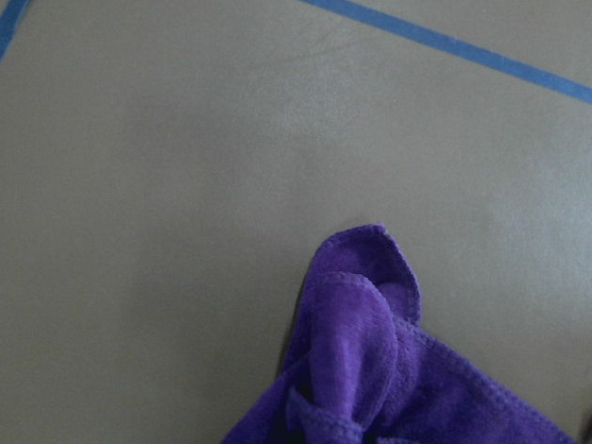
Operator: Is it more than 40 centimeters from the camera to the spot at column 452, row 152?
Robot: No.
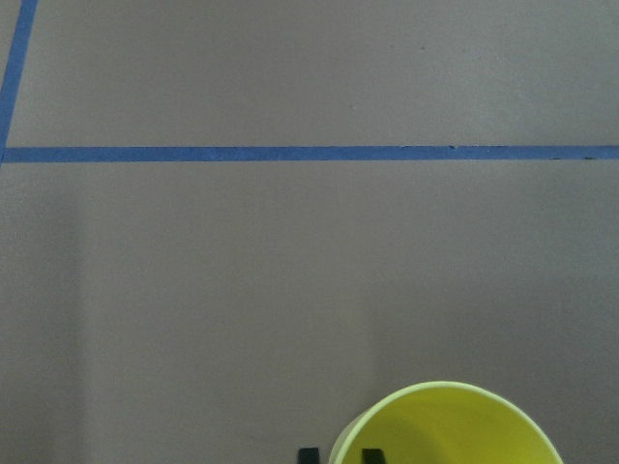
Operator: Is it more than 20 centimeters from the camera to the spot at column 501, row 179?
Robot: Yes.
